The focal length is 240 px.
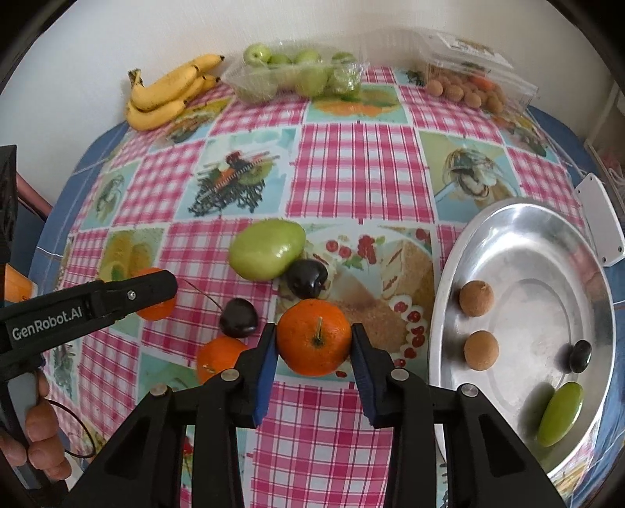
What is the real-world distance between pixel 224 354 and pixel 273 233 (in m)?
0.082

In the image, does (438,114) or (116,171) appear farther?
(116,171)

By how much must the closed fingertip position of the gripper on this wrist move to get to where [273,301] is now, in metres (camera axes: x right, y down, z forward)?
(-0.029, -0.013, 0.043)

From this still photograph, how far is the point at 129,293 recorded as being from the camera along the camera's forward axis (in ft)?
0.323

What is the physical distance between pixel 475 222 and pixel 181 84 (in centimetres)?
44.2

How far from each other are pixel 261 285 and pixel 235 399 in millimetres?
112

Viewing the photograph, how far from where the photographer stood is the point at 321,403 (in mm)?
142

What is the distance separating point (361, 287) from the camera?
0.166 m

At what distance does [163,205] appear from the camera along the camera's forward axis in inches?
8.94

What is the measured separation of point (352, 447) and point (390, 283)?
0.119 metres

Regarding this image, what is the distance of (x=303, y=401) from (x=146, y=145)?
1.396ft

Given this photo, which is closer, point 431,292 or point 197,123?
point 431,292

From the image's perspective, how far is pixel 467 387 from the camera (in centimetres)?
6.6

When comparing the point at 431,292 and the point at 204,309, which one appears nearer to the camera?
the point at 431,292

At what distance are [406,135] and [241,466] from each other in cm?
33.6

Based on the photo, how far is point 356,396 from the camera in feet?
0.459

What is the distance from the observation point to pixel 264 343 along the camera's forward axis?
4.04 inches

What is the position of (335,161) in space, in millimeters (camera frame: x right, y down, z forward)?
(23, -100, 209)

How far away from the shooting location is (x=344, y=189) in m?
0.198

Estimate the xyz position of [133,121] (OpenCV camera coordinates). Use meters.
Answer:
(-0.344, -0.283, 0.300)

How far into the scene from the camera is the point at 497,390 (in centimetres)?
12.1

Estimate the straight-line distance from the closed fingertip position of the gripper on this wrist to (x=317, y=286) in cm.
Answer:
3.5

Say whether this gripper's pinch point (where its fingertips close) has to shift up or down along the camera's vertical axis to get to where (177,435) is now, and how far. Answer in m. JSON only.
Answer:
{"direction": "down", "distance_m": 0.020}

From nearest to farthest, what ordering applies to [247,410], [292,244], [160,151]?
[247,410]
[292,244]
[160,151]

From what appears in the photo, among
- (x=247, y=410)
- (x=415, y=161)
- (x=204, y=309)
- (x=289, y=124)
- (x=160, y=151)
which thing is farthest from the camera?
(x=160, y=151)

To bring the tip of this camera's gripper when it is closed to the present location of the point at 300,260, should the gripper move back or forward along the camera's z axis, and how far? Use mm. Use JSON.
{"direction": "forward", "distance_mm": 30}

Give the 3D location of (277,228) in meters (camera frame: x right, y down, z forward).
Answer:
(-0.023, -0.026, 0.155)
